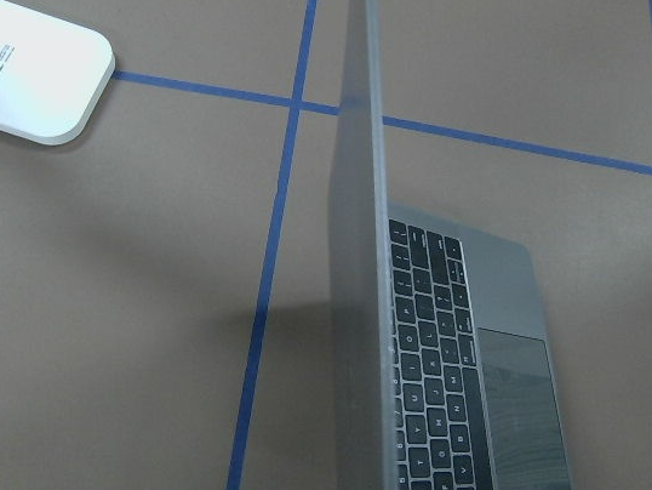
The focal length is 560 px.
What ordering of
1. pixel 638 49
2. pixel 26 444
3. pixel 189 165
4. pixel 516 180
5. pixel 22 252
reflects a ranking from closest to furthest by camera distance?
pixel 26 444, pixel 22 252, pixel 189 165, pixel 516 180, pixel 638 49

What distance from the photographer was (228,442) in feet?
1.44

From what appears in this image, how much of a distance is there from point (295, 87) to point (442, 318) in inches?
10.57

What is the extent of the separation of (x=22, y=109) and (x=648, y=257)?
0.60 meters

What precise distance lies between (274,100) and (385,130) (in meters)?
0.11

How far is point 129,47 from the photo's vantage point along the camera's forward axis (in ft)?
1.82

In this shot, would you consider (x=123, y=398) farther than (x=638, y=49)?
No

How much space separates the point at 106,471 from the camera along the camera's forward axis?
423mm

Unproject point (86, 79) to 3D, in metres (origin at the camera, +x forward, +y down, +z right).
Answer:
(0.524, -0.152, -0.220)

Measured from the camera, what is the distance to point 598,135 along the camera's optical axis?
1.929 ft

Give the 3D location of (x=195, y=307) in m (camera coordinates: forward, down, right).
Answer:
(0.474, 0.053, -0.109)

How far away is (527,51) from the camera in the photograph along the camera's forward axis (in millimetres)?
616

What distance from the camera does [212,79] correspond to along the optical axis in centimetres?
55.6

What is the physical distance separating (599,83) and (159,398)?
55.0 cm

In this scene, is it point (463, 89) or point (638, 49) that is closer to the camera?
point (463, 89)

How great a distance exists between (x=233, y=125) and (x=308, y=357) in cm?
23.2

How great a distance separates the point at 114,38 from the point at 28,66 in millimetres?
84

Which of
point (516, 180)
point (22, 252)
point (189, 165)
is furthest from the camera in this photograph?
point (516, 180)

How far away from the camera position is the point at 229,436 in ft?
1.45

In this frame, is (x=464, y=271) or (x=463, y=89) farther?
(x=463, y=89)

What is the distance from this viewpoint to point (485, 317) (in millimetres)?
494

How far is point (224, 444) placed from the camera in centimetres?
43.9

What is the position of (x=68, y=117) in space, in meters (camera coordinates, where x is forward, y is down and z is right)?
(0.509, -0.114, -0.230)
